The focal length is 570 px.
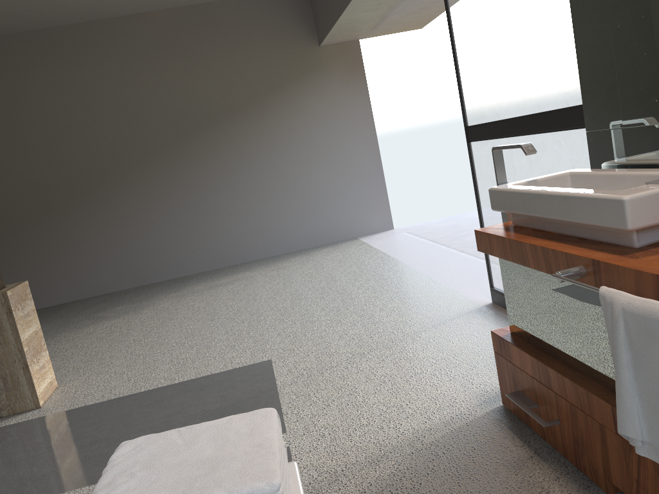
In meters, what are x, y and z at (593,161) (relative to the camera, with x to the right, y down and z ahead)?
(0.97, -0.30, 2.10)

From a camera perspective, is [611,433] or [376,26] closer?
[611,433]

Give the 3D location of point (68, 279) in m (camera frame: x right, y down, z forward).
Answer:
(-3.00, 0.44, 6.55)

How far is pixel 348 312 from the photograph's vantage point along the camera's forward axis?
3908 mm

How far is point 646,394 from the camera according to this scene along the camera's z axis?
1196 mm

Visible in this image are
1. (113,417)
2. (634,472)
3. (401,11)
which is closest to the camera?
(634,472)

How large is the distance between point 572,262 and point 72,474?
2133mm

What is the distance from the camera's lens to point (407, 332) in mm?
3278

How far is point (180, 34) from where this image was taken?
253 inches

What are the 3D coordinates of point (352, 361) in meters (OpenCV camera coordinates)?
(0.12, 0.63, 3.01)

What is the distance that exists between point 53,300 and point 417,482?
19.1 ft

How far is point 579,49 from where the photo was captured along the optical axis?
204cm

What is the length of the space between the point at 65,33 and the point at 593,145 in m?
5.98

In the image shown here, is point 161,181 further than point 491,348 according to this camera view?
Yes

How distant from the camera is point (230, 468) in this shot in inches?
36.5

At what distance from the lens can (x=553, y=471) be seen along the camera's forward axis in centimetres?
177

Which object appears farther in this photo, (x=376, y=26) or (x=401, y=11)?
(x=376, y=26)

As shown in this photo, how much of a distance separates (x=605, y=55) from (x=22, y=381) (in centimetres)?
328

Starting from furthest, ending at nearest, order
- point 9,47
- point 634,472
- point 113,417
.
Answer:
point 9,47 → point 113,417 → point 634,472

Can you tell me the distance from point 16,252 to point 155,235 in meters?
1.53

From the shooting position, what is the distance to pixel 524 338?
2.04 m

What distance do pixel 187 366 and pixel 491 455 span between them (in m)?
2.08

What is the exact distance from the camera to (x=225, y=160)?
21.9ft
